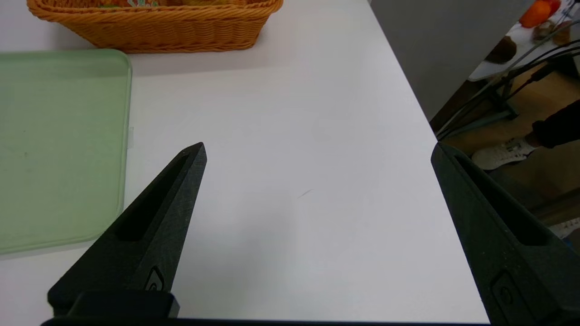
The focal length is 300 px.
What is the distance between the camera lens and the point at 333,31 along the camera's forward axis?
48.9 centimetres

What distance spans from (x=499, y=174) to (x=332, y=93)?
131.3 cm

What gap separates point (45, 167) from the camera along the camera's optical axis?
0.32 meters

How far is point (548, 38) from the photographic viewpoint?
0.94 m

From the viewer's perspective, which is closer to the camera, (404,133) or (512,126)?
(404,133)

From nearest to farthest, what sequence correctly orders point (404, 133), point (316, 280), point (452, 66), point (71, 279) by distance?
1. point (71, 279)
2. point (316, 280)
3. point (404, 133)
4. point (452, 66)

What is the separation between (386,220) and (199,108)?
0.891 feet

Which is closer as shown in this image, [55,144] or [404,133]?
[55,144]

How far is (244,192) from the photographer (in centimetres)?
33.5

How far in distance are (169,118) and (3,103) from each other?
0.19 metres

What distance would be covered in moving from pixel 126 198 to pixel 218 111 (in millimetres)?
151

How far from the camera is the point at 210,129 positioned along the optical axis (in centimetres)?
37.0

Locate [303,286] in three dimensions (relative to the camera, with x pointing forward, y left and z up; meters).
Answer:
(0.295, -0.011, -0.123)

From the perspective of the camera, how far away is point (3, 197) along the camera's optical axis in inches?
11.82

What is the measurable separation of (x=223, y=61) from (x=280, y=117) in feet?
0.42

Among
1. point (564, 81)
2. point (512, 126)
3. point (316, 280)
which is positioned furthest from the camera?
point (564, 81)

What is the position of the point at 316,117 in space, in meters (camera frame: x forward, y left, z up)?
(0.399, -0.033, 0.064)

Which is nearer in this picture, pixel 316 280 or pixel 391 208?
pixel 316 280

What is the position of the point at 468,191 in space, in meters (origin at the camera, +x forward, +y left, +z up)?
(0.091, -0.055, -0.008)

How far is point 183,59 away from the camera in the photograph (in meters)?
0.42

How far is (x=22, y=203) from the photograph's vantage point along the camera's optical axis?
300 mm

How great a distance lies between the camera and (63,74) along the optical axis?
0.38 meters

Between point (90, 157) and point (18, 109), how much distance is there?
0.12m
